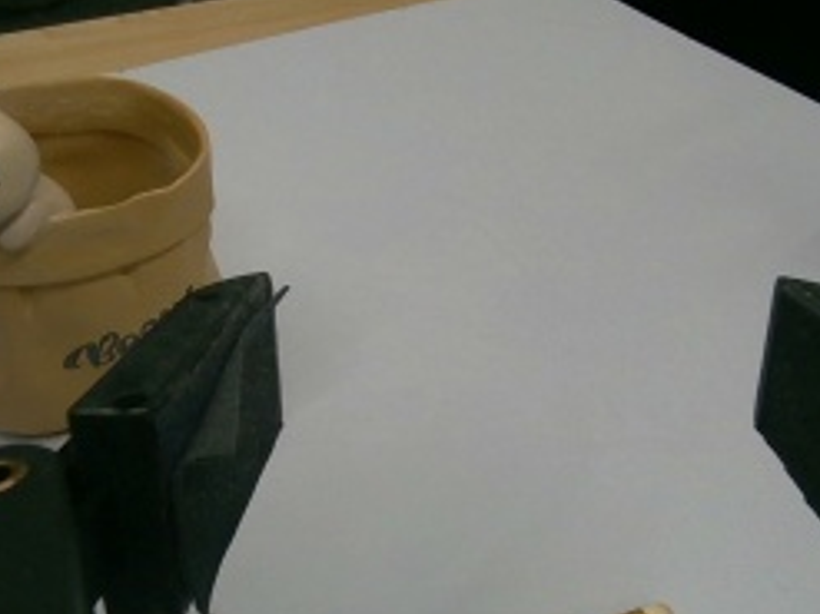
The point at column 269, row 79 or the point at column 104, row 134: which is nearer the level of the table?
The point at column 269, row 79.
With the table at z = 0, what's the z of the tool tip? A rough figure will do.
12 cm.
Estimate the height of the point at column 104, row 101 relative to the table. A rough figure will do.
7 cm.
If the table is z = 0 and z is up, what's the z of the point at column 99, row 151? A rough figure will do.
5 cm.
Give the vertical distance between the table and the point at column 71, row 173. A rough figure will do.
5 cm.
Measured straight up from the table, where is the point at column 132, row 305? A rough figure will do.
5 cm.
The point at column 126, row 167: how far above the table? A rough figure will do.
5 cm.
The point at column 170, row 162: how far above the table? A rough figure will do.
6 cm.
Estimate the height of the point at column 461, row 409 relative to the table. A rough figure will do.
0 cm.
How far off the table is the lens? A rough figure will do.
20 cm.
